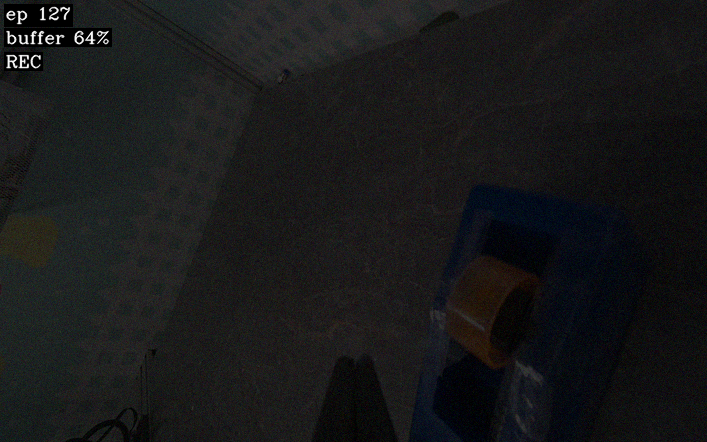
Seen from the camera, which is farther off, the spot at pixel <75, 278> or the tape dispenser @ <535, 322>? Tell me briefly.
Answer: The spot at pixel <75, 278> sits farther back.
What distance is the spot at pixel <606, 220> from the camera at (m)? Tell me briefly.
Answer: I'd estimate 0.108 metres.
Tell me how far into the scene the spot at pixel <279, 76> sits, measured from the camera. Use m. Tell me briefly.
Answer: Somewhere near 0.679 metres.
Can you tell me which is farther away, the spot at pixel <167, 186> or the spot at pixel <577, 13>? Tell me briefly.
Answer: the spot at pixel <167, 186>
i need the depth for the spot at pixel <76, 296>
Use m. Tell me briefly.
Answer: Somewhere near 0.709 metres.
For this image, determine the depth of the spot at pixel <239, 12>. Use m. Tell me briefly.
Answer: Approximately 0.527 metres.
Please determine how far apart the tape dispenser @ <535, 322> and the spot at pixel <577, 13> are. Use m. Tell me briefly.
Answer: Roughly 0.203 metres.
